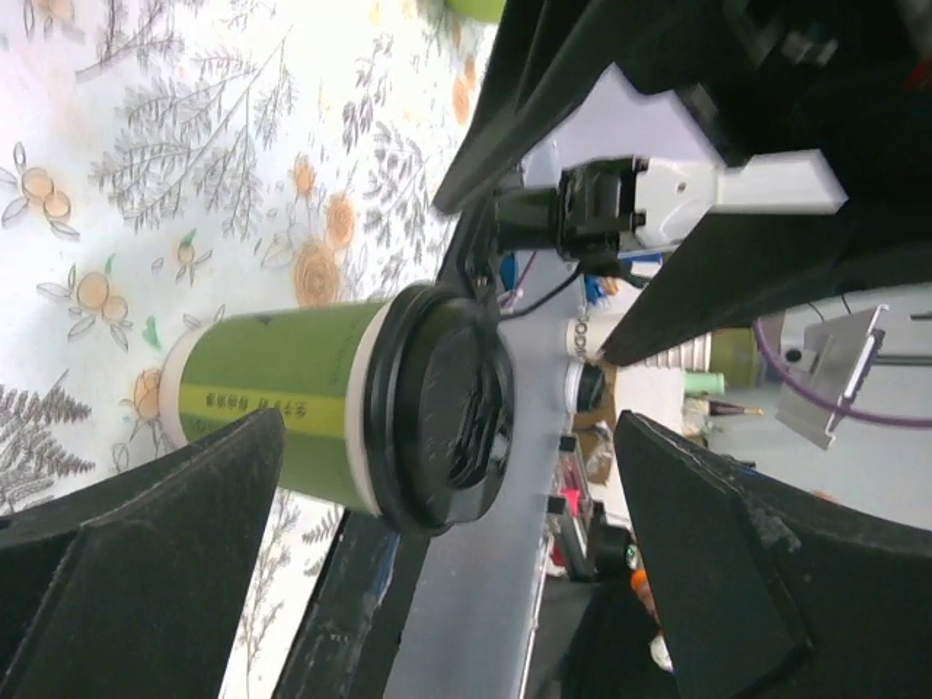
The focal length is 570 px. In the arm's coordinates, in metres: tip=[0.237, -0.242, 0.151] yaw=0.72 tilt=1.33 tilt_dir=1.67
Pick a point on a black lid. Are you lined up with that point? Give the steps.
Black lid: pixel (439, 421)
Where the gripper would land, going straight down: (108, 408)
Offset right in the picture ≈ 0.028 m
Offset up in the picture ≈ -0.002 m
Picture right, in the arm's axes = (cos(yaw), sin(yaw)) = (cos(0.72), sin(0.72)) = (0.752, 0.659)
Picture up, in the arm's axes = (-sin(yaw), cos(yaw)) = (-0.659, 0.752)
Move = offset right · picture right + offset up · picture up = 0.028 · (0.752, 0.659) + (-0.002) · (-0.659, 0.752) = (0.022, 0.017) m
Goal = tip + move = (0.237, -0.242) + (0.022, 0.017) = (0.259, -0.225) m
Distance to move = √(0.022² + 0.017²) = 0.028 m
Lined up (within 0.02 m)? 0.028 ≥ 0.02, so no
